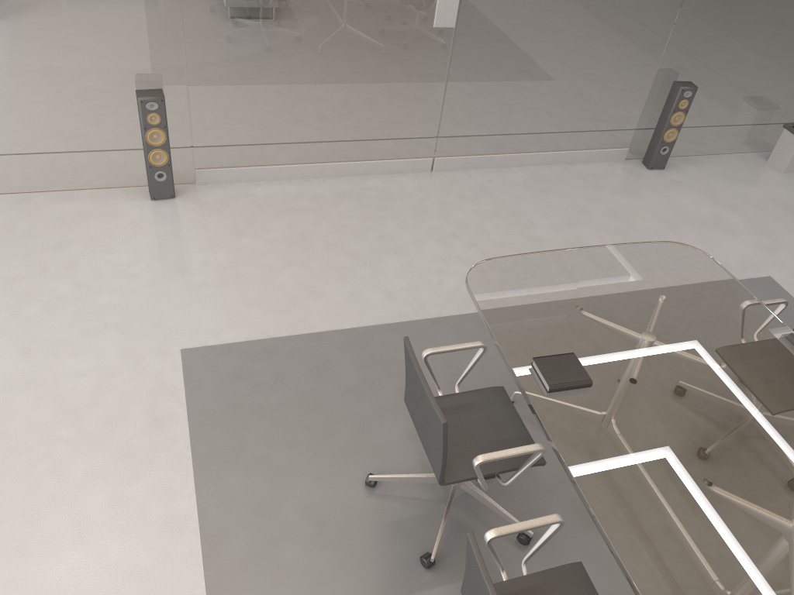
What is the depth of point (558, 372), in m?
2.603
